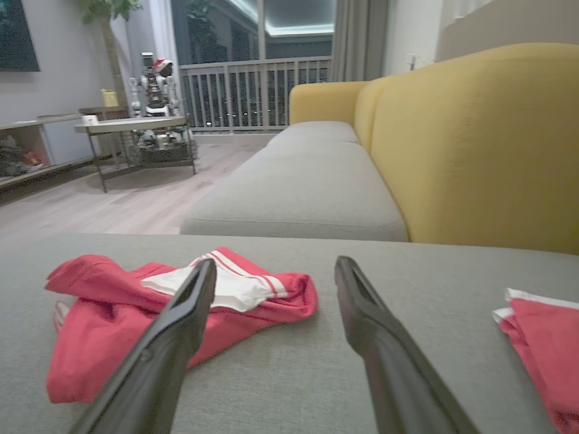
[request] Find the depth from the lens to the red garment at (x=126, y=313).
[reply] About 10.8 inches.
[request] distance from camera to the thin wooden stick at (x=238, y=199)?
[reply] Not in the image.
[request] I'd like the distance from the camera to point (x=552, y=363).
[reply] About 8.7 inches.
